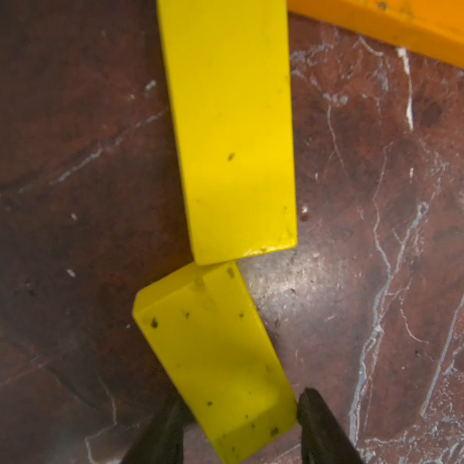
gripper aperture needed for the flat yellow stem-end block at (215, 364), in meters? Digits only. 0.029
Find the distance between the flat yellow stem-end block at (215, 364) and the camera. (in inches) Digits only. 3.3
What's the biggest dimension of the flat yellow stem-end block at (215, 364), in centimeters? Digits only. 6.2
